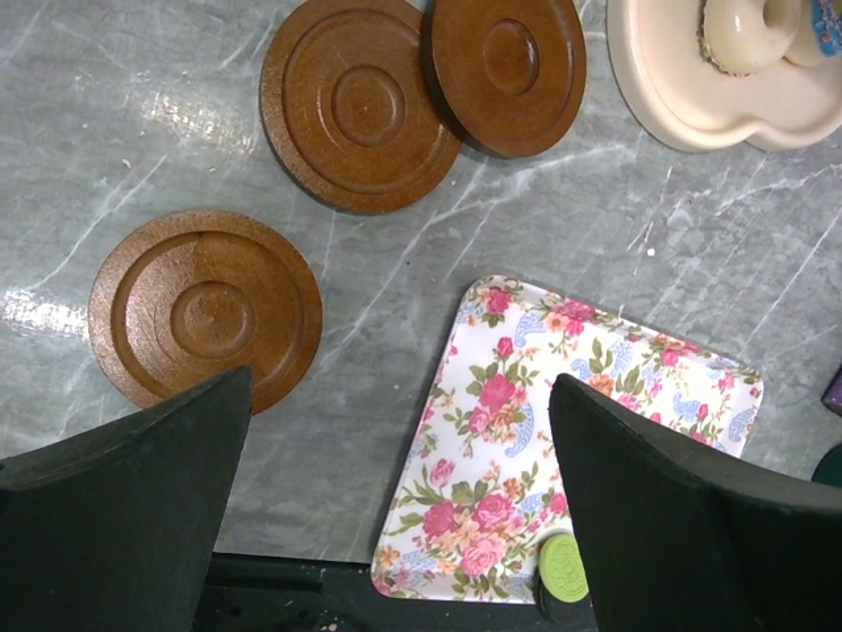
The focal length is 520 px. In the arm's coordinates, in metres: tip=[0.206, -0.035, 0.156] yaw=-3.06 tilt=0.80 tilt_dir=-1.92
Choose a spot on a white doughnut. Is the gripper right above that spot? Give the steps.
White doughnut: pixel (750, 33)
Going straight down, the gripper lands at: (306, 311)
Error right in the image ≈ 0.278 m
Error up in the image ≈ 0.171 m
Image right, in the arm's axes = (cos(yaw), sin(yaw)) = (cos(-3.06), sin(-3.06)) = (-0.997, -0.082)
Image up, in the arm's axes = (-sin(yaw), cos(yaw)) = (0.082, -0.997)
Move = error right * image right + error up * image up = 0.278 * (-0.997, -0.082) + 0.171 * (0.082, -0.997) = (-0.263, -0.193) m
Goal = tip + move = (0.206, -0.035) + (-0.263, -0.193) = (-0.057, -0.228) m
Distance to move = sqrt((-0.263)^2 + (-0.193)^2) = 0.326 m
Lined up (within 0.02 m)? 0.326 >= 0.02, so no
